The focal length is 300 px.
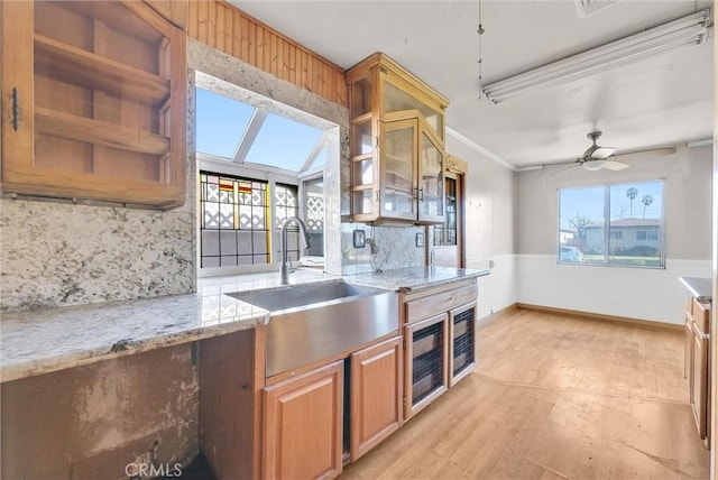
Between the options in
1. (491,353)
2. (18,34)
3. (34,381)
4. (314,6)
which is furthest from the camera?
(491,353)

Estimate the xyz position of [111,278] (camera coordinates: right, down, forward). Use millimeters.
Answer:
(-1063, 166, 1269)

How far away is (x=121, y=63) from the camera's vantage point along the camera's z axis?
1068 mm

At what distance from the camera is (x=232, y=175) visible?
2355 mm

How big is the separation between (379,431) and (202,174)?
82.9 inches

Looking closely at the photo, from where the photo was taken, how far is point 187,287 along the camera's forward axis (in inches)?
58.0

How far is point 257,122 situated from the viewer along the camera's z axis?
2.26 metres

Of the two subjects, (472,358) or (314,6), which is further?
(472,358)

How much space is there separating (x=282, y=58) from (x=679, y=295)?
557 centimetres

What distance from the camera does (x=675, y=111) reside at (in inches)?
113

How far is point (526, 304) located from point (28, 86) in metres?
6.04

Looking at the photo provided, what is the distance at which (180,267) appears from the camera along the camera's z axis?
146 centimetres

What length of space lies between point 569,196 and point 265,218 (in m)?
4.90

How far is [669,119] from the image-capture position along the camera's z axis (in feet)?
10.0

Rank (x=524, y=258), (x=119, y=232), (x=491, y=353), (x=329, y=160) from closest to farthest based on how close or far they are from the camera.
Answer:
(x=119, y=232)
(x=329, y=160)
(x=491, y=353)
(x=524, y=258)

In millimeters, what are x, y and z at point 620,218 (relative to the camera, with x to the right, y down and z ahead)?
(3939, -329, 4438)

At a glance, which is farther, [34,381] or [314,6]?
[314,6]

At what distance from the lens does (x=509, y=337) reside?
3729 millimetres

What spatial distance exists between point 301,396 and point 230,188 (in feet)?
5.69

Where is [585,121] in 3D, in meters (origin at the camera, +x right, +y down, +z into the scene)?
(2.40, -1.26, 3.13)

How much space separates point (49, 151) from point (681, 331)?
6.28 meters

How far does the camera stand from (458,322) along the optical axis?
2402 millimetres

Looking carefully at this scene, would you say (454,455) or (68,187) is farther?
(454,455)
